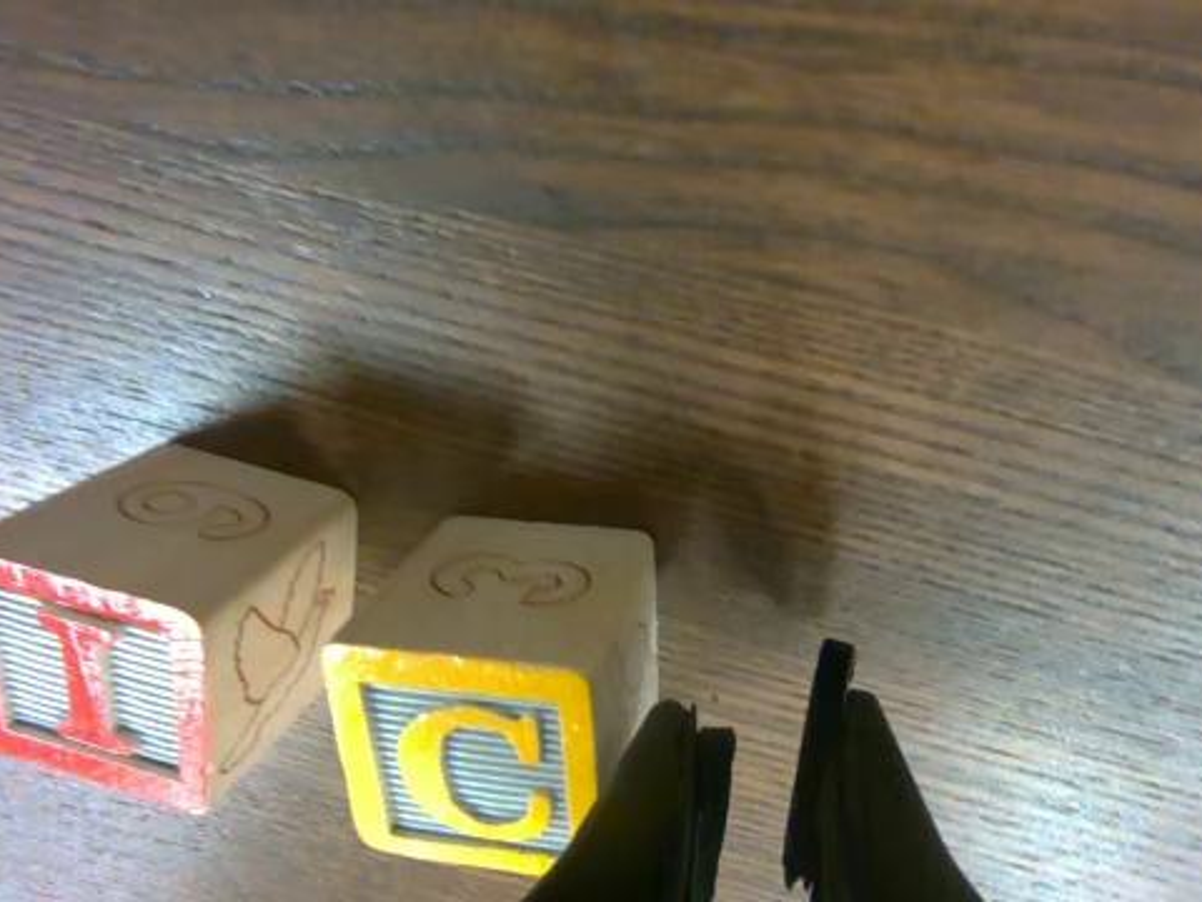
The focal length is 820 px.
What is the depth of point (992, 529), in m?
0.100
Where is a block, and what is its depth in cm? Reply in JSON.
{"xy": [154, 592], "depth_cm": 8.7}
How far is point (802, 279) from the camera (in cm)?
9.1
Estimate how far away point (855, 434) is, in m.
0.098
